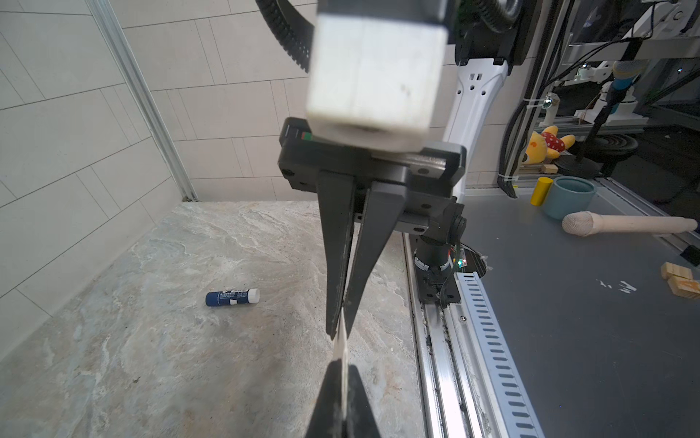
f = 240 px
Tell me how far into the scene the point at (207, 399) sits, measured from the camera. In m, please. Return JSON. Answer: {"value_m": 0.357}
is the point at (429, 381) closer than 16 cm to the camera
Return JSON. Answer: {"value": false}
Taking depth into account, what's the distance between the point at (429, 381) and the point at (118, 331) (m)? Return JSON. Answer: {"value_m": 0.556}
